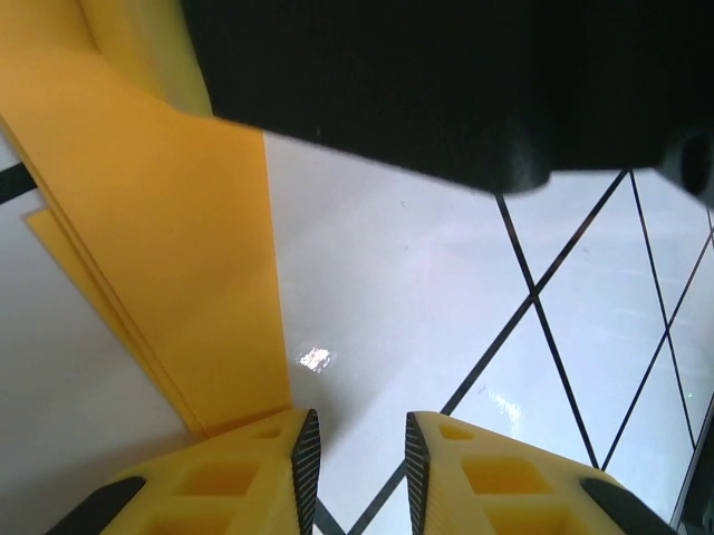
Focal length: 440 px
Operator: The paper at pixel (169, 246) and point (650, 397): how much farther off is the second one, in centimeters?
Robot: That's about 15.0 cm.
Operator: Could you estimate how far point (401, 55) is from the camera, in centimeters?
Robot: Looks like 3.7 cm.
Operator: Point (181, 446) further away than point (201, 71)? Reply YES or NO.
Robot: YES
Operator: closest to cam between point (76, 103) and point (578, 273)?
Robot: Should be point (76, 103).
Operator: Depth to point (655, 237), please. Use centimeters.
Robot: Its depth is about 22.6 cm.
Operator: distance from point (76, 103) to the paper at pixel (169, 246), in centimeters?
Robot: Around 2.6 cm.
